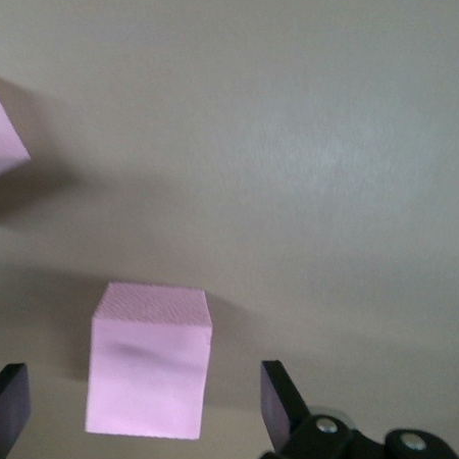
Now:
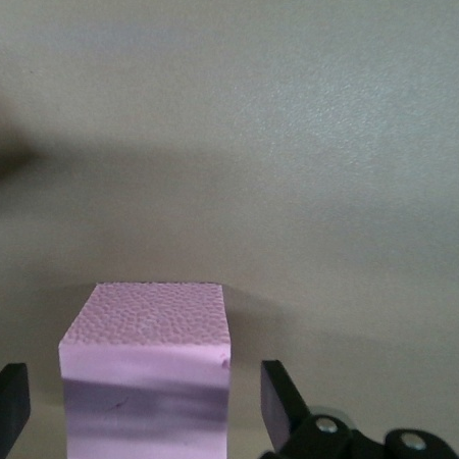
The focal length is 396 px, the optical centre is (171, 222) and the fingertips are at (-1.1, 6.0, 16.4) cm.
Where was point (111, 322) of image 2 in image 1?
[127, 307]
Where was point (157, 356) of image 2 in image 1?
[161, 331]
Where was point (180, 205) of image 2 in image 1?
[178, 228]
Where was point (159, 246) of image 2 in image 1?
[160, 257]
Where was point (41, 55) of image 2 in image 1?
[88, 110]
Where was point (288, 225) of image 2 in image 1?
[256, 251]
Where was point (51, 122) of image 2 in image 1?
[89, 159]
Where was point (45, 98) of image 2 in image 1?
[87, 141]
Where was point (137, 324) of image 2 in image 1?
[145, 310]
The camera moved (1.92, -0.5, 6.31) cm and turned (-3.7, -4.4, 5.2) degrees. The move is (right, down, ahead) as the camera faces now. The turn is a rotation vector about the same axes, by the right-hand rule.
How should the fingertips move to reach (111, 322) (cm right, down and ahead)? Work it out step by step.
Same point in image 1: (127, 307)
Lens distortion: small
With the camera's turn undone = (127, 307) rotated by (3.7, 4.4, -5.2) degrees = (164, 282)
Disparity in x = 164 - 111 = 53 px
Pixels from centre = 164 - 171 = -7 px
Depth = (focal length × move right - pixels from centre × move ahead) / disparity = (396 × 1.92 - (-7) × 6.31) / 53 = (760.32 - (-44.17)) / 53 = 804.49 / 53 = 15.2 cm
Right of the camera = (x - centre x) × depth / focal length = (111 - 171) × 15.2 / 396 = -2.3 cm
Down from the camera = (y - centre y) × depth / focal length = (322 - 222) × 15.2 / 396 = 3.8 cm
From the fingertips = (right, down, depth) - fingertips = (-2.3, 3.8, 15.2) - (-1.1, 6.0, 16.4) = (-1.2, -2.2, -1.2) cm
If I closed now, would that point be between the fingertips? no
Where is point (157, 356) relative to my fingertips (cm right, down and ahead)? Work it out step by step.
Same point in image 1: (161, 331)
Lens distortion: small
With the camera's turn undone = (161, 331) rotated by (3.7, 4.4, -5.2) degrees = (200, 303)
Disparity in y = 303 - 356 = -53 px
Pixels from centre = 303 - 222 = 81 px
Depth = (focal length × move down - pixels from centre × move ahead) / disparity = (396 × (-0.5) - 81 × 6.31) / (-53) = (-198 - 511.11) / (-53) = -709.11 / (-53) = 13.4 cm
Right of the camera = (x - centre x) × depth / focal length = (157 - 171) × 13.4 / 396 = -0.5 cm
Down from the camera = (y - centre y) × depth / focal length = (356 - 222) × 13.4 / 396 = 4.5 cm
From the fingertips = (right, down, depth) - fingertips = (-0.5, 4.5, 13.4) - (-1.1, 6.0, 16.4) = (0.6, -1.5, -3.0) cm
If I closed now, would that point be between the fingertips? maybe
